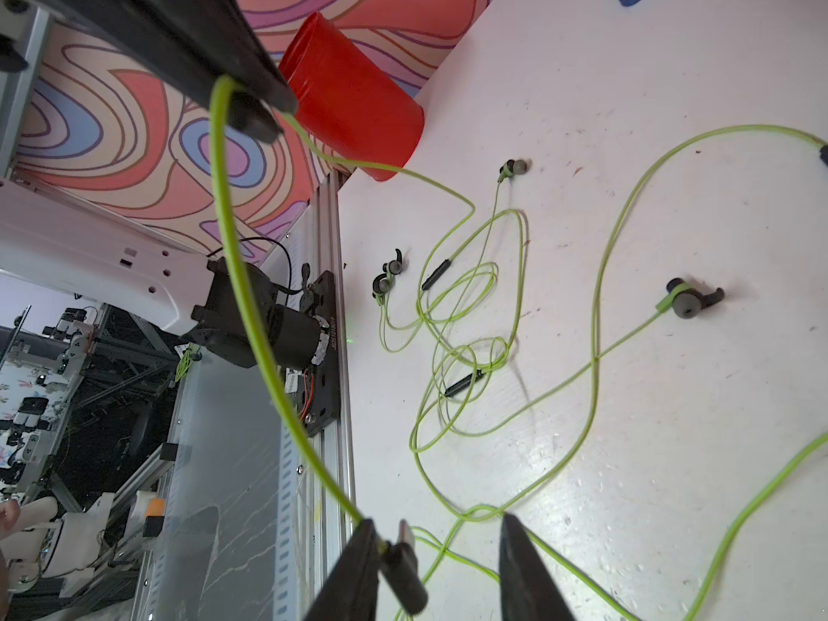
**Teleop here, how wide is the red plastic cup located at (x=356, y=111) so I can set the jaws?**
~10.3 centimetres

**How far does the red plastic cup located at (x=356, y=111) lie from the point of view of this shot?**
~46.4 centimetres

